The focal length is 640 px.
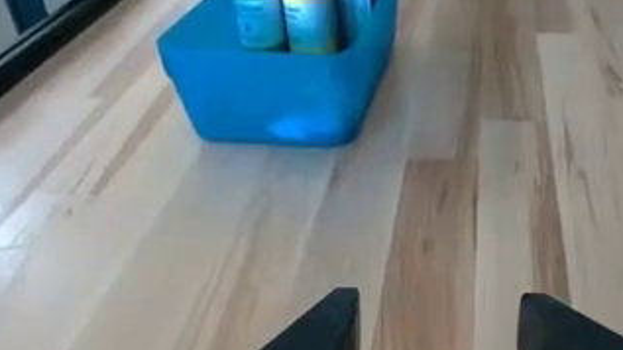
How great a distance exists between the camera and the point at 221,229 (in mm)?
343

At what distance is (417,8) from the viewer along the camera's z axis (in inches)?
21.05

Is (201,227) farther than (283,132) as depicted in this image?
No

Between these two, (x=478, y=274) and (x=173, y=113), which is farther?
(x=173, y=113)

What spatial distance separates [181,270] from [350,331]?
0.246 metres

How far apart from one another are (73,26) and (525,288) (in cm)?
47.8

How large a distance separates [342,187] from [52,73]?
28.8 cm

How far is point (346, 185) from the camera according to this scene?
357 millimetres

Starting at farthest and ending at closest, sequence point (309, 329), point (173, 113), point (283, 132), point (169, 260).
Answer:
1. point (173, 113)
2. point (283, 132)
3. point (169, 260)
4. point (309, 329)

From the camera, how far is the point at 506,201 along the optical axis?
1.066 feet

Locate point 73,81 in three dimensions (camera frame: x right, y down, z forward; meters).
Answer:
(-0.177, -0.069, 0.511)

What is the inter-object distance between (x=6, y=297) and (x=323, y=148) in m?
0.184

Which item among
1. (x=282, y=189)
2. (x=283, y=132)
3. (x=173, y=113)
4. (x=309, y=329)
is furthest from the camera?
(x=173, y=113)

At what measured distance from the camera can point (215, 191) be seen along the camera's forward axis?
370 millimetres

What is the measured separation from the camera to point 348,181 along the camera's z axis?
1.175ft

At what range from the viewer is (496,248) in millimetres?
298

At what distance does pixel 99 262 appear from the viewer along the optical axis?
1.105 feet

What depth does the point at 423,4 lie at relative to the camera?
1.773ft

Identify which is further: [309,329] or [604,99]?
[604,99]

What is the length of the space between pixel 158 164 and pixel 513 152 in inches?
8.39

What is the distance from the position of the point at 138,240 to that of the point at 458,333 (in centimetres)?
17.7

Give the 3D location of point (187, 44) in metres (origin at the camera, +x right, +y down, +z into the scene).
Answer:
(-0.077, -0.082, 0.423)

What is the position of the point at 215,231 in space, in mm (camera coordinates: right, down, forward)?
(-50, 30, 343)
